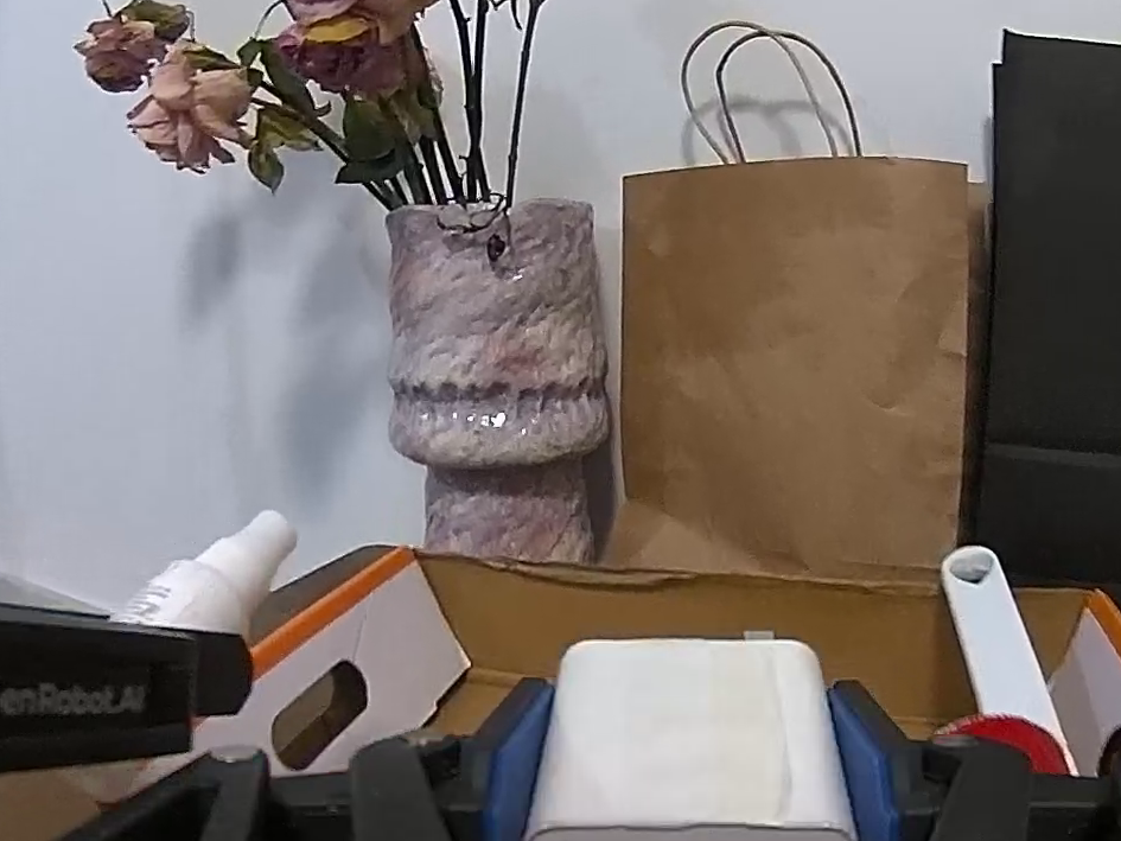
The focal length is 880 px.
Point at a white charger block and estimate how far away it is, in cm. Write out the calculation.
Pixel: (690, 791)
Edge pixels: (535, 793), (844, 784)
Size in the image = √((844 − 535)² + (793 − 784)²) = 309 px
Physical size ≈ 3.9 cm
Distance from the camera = focal length × physical size / size in the image = 880 × 3.9 / 309 = 11.1 cm
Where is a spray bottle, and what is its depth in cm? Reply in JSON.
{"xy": [216, 572], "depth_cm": 19.0}
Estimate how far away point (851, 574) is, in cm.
46.4
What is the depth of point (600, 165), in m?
0.542
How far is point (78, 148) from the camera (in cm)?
70.1
